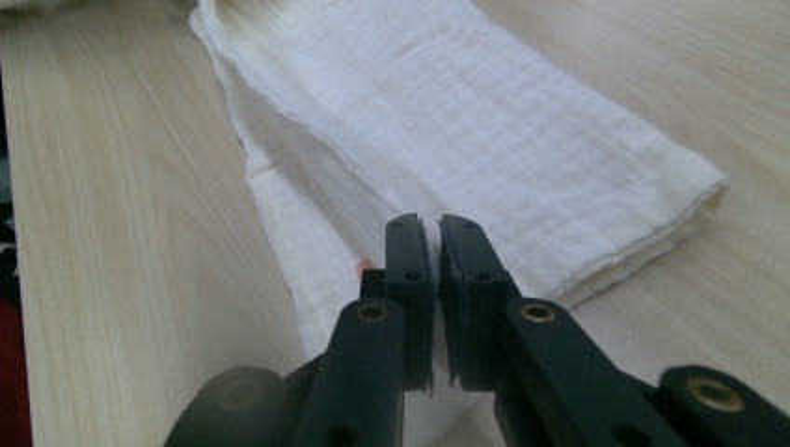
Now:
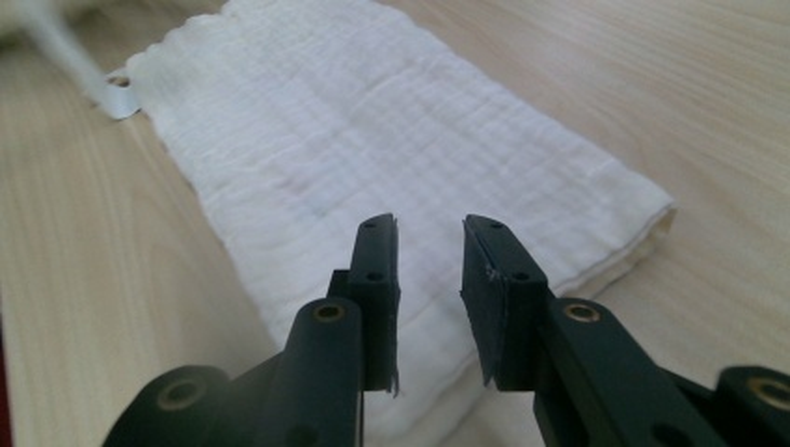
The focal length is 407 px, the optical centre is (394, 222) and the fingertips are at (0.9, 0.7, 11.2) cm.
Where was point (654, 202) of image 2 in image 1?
[705, 178]
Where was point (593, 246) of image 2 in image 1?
[636, 222]
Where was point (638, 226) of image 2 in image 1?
[685, 202]
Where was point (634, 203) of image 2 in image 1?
[682, 179]
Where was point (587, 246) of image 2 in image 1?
[630, 221]
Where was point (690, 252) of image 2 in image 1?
[736, 234]
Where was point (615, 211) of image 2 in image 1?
[661, 186]
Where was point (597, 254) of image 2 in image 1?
[639, 229]
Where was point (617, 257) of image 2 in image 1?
[661, 235]
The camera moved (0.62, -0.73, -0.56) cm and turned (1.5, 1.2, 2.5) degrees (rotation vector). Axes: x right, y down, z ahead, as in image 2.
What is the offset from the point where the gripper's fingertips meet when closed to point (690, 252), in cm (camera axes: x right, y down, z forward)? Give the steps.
Match in image 1: (736, 234)
Lens distortion: small
With the camera's turn undone = (736, 234) rotated by (-1.5, -1.2, -2.5) degrees = (722, 230)
Shift in x = 722 - 690 = 32 px
Pixels from centre = 722 - 394 = 328 px
Depth = (focal length * move right - pixels from centre * move ahead) / shift = (407 * 0.62 - 328 * (-0.56)) / 32 = (252.34 - (-183.68)) / 32 = 436.02 / 32 = 13.6 cm
Right of the camera = (x - centre x) * depth / focal length = (690 - 394) * 13.6 / 407 = 9.9 cm
Down from the camera = (y - centre y) * depth / focal length = (252 - 222) * 13.6 / 407 = 1.0 cm
From the fingertips = (right, down, depth) - fingertips = (9.9, 1.0, 13.6) - (0.9, 0.7, 11.2) = (9.0, 0.3, 2.4) cm
Would closing now pinch that exact spot? no
